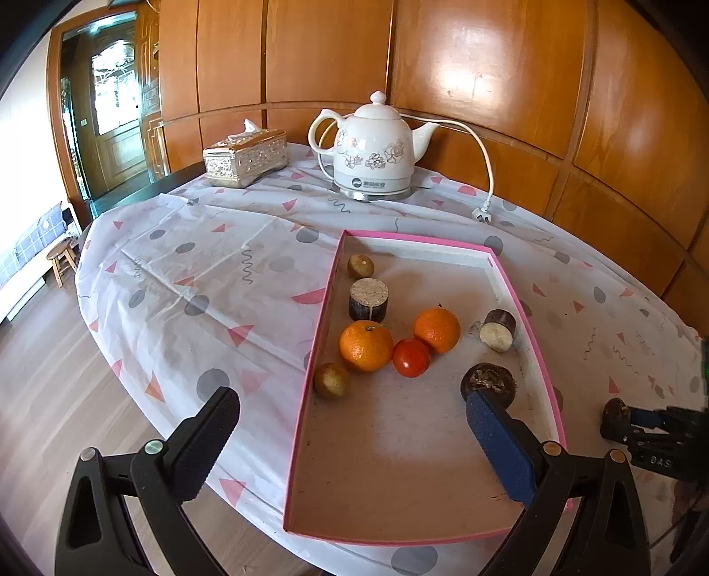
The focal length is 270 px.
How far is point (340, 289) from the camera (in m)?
0.277
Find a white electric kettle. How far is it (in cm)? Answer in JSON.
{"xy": [375, 153], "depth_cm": 38.9}
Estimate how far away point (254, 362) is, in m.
0.213
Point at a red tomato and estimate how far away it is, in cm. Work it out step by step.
Position in the image: (412, 356)
Edge pixels: (411, 338), (411, 377)
Span in the image = 377 − 338 = 39 px
Actual span ≈ 2.9 cm
Distance = focal length × actual span ÷ span in the image = 270 × 2.9 ÷ 39 = 20.1 cm
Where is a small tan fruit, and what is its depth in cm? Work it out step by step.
Position in the image: (331, 380)
Edge pixels: (314, 376), (348, 386)
Span in the image = √((348 − 314)² + (386 − 376)²) = 35 px
Actual span ≈ 2.4 cm
Distance = focal length × actual span ÷ span in the image = 270 × 2.4 ÷ 35 = 18.5 cm
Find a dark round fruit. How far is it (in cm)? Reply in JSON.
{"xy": [486, 375], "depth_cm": 18.4}
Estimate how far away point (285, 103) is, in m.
0.559
